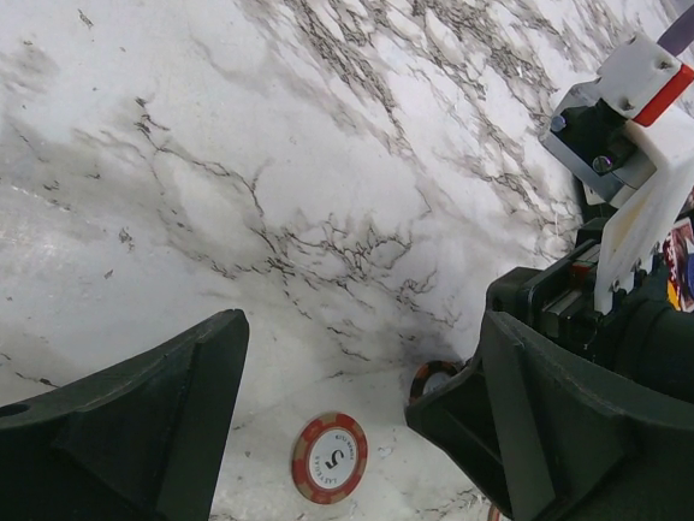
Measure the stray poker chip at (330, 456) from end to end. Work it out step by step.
Physical span ≈ 4.0 cm
Edges: (330, 413), (330, 503)
Span in the image = 503 − 413 = 90 px
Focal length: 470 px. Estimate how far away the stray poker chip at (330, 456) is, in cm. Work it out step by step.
Distance = focal length × physical span / span in the image = 470 × 4.0 / 90 = 20.9 cm
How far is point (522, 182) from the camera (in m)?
0.343
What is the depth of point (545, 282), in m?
0.157
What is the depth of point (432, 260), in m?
0.275
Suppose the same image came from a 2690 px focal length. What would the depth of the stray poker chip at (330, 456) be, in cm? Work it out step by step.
Distance = focal length × physical span / span in the image = 2690 × 4.0 / 90 = 119.6 cm
